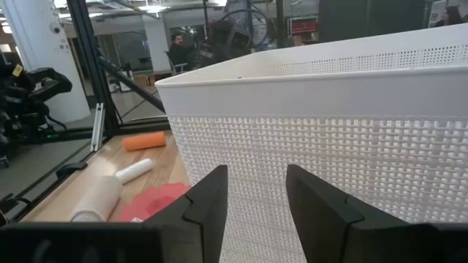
Query: Is the gripper's horizontal pixel coordinate larger or smaller than the white tube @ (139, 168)'s, when x is measured from the left edge of the camera image?
Options: larger | smaller
Result: larger
Query: Which direction, left or right, would you tug the white tube to get it farther from the middle of the image?
Options: left | right
Result: left
Query: Were the beige gauze roll moved across to the gripper's other side, would it appear left of the gripper in the image?
Options: yes | no
Result: no
Query: If someone said the camera shows the beige gauze roll on the gripper's left, would you agree or disagree?
Options: disagree | agree
Result: agree
